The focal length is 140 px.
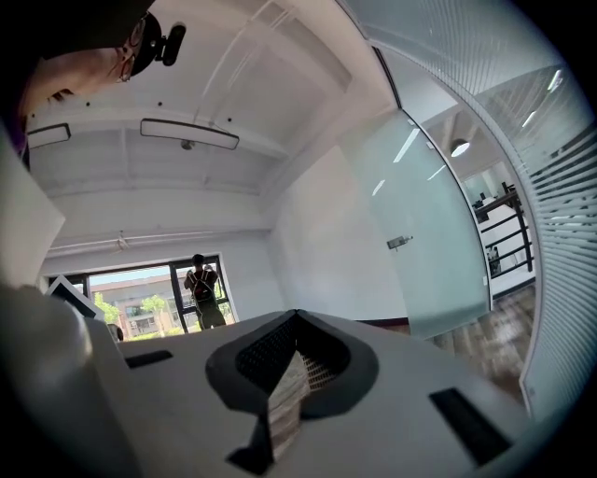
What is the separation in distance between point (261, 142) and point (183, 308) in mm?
3094

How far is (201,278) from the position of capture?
5.721ft

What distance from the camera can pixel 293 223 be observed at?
241.5cm

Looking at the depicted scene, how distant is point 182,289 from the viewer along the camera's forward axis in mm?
1950

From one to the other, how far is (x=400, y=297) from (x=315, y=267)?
1237mm

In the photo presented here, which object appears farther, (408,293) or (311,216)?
(311,216)

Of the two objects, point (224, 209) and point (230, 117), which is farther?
point (224, 209)

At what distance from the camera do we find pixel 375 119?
1153 millimetres

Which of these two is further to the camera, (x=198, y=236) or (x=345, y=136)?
(x=198, y=236)

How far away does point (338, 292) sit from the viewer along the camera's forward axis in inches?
75.45

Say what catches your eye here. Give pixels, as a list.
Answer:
- door (435, 244)

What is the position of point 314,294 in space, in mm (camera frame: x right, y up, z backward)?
(278, -886, -2222)

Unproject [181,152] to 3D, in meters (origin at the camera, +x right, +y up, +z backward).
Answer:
(-1.895, 1.435, -1.676)

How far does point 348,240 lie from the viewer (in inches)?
68.75

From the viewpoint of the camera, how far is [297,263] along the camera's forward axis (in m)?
2.44

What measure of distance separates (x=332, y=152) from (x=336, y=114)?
0.74 metres

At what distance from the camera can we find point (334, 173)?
5.832 ft

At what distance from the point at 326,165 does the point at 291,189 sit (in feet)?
2.53
